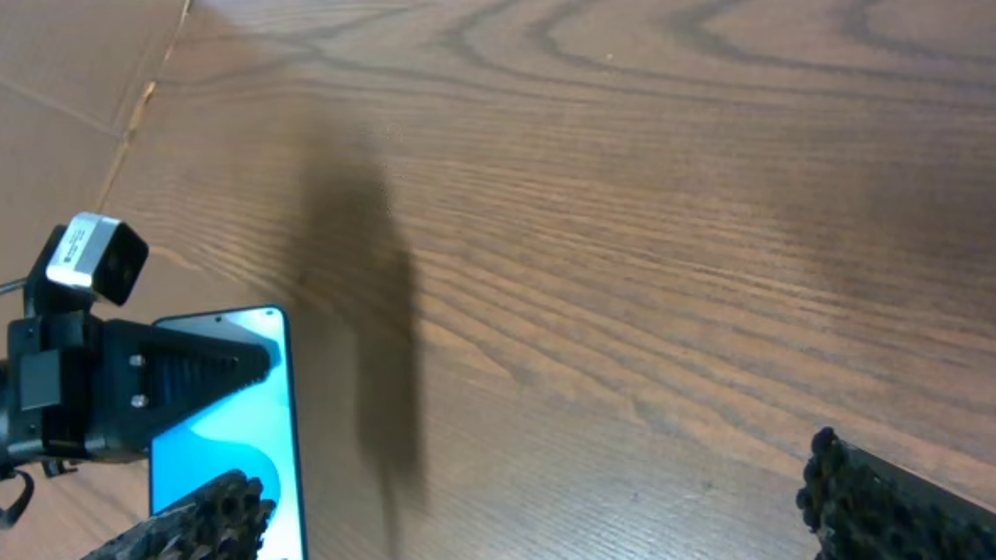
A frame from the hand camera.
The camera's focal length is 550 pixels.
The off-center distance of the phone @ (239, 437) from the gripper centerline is 14.9cm left.
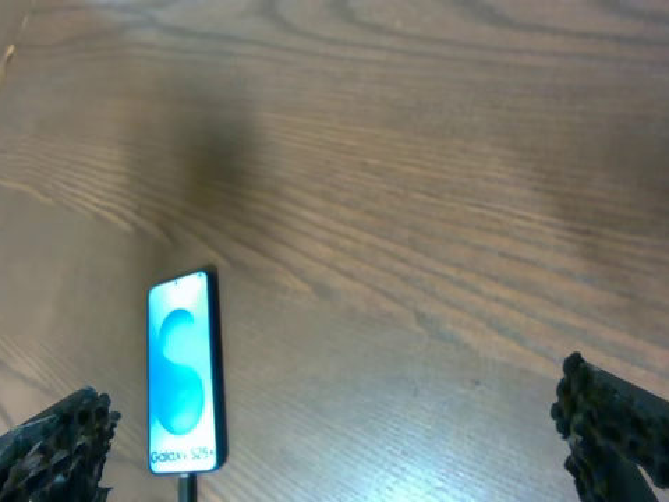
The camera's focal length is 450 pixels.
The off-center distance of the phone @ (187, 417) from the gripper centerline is 10.2cm left.
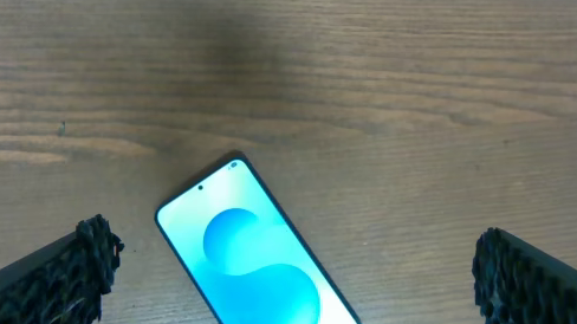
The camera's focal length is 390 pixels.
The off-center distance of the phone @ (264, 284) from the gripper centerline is 2.0cm left.
